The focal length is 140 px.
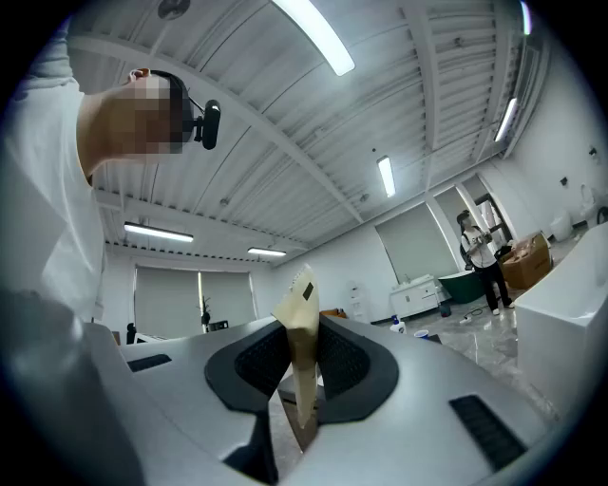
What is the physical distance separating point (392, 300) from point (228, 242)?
406.2cm

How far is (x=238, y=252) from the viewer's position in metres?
3.955

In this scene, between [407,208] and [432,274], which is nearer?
[432,274]

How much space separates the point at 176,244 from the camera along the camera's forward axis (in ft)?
8.805

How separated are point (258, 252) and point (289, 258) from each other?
1.906m

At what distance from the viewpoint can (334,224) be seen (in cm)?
391.8

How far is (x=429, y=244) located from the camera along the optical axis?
9.525 ft

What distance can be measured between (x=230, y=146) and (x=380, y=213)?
357.0 centimetres

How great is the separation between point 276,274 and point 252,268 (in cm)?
105.0

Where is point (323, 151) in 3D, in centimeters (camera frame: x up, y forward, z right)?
(128.7, 177.2, 26.2)

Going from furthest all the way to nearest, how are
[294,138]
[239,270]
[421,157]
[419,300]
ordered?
[239,270]
[419,300]
[421,157]
[294,138]

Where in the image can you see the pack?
(303,328)

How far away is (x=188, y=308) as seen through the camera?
9.637ft

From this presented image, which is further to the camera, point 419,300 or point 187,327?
point 187,327

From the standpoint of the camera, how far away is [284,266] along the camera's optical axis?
5313 millimetres

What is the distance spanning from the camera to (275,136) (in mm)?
1244

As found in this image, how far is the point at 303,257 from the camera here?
4912 millimetres

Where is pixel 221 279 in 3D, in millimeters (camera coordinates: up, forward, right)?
(-1074, 3967, -2520)
